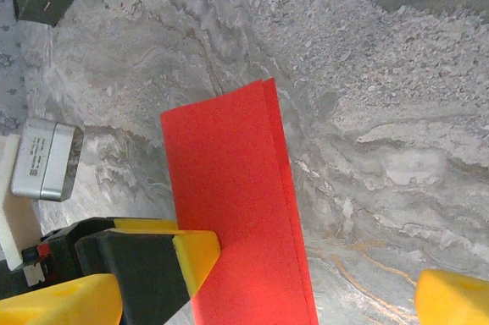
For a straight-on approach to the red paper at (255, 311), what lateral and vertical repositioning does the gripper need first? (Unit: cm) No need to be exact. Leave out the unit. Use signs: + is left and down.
[+1, +10]
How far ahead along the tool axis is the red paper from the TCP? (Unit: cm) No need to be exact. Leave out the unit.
8
